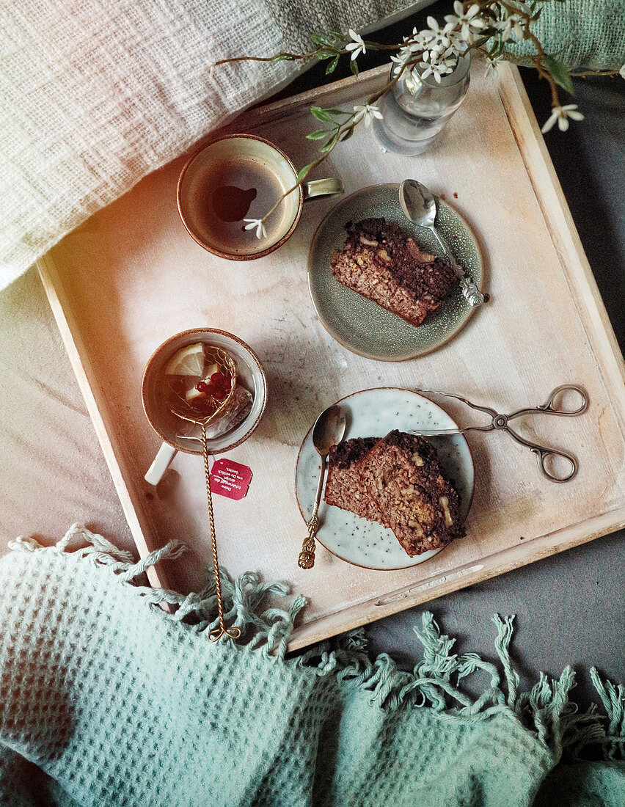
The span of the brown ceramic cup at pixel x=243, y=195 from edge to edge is 105 mm.
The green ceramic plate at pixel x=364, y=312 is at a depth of 620 mm.
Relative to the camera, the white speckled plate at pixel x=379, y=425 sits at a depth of 623 mm.
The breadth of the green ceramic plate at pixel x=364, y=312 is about 152 mm.
